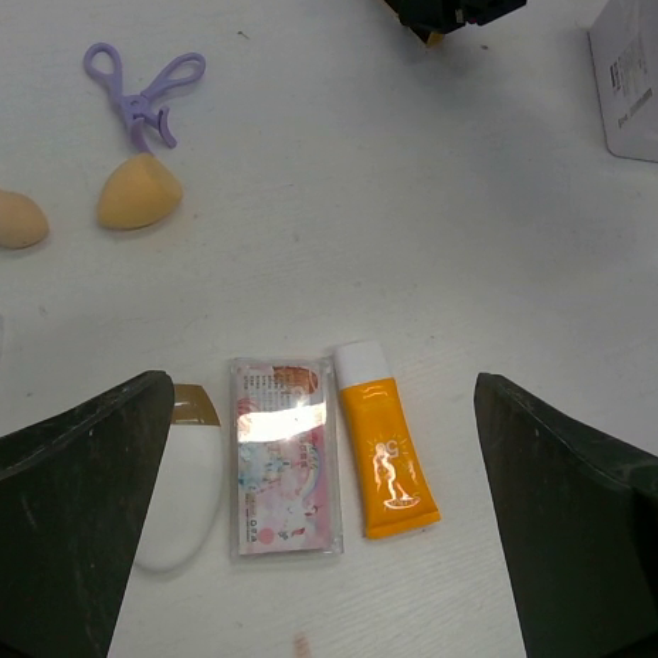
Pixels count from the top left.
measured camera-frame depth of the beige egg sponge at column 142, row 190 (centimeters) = 33.8
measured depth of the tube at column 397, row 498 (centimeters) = 32.7
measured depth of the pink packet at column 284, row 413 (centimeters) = 33.3
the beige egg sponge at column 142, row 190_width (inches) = 1.5
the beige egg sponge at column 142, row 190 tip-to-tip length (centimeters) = 5.4
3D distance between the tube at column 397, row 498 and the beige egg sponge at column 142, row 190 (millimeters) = 240
